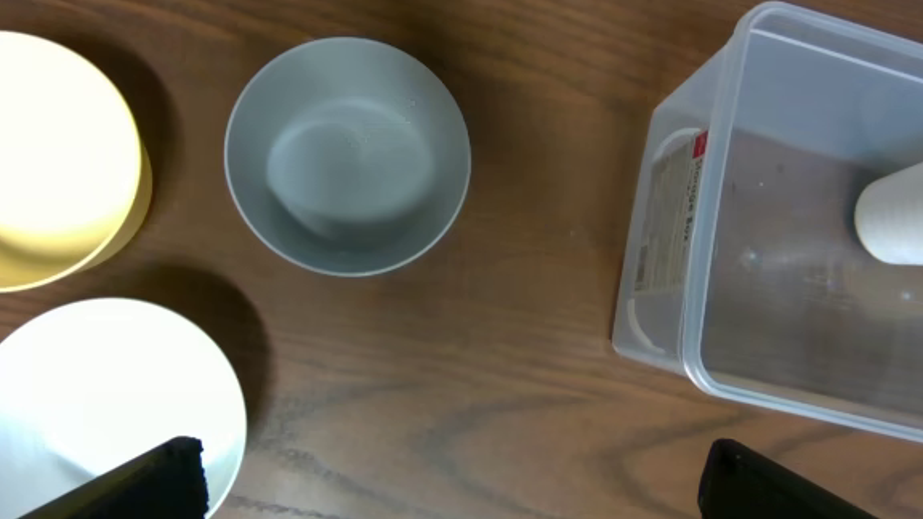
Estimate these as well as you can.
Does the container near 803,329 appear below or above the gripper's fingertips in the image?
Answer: above
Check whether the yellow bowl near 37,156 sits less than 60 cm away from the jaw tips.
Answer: yes
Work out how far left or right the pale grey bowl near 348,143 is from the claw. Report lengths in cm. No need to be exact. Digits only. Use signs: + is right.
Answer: -6
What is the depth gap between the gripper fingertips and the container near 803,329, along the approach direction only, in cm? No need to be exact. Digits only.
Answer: 22
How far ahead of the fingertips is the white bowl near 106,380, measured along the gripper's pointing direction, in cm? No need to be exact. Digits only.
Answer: 15
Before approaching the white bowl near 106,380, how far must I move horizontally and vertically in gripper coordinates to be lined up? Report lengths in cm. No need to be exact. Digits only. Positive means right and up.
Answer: (-18, -9)
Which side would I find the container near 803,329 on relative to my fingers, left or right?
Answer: right
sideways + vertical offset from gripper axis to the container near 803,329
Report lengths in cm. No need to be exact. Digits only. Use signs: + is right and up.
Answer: (24, -10)
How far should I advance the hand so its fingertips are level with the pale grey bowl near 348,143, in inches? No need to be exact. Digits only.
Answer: 9
